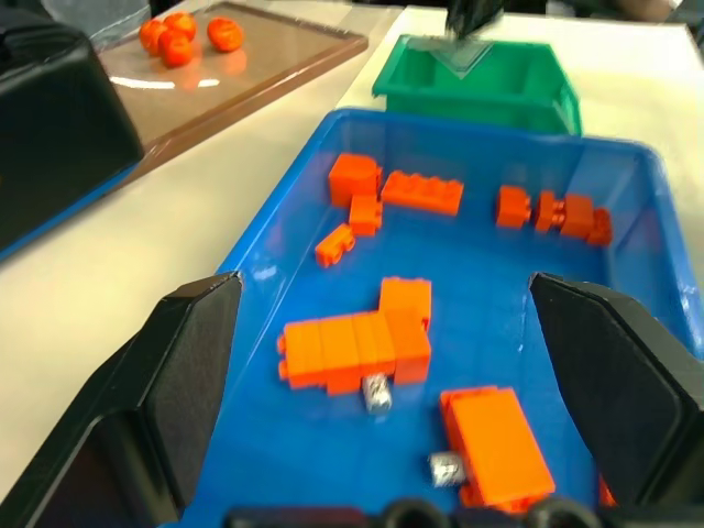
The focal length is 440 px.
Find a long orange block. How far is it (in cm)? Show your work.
Location: (355, 175)
Edges: (329, 179), (380, 179)
Span in the image = 380 - 329 = 51 px
True span ≈ 3.7 cm
Distance = focal length · true span / span in the image = 440 · 3.7 / 51 = 31.9 cm
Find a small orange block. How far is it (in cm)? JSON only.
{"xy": [365, 209], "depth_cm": 30.6}
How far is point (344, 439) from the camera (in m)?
0.213
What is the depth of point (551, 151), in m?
0.300
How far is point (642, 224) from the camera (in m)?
0.251
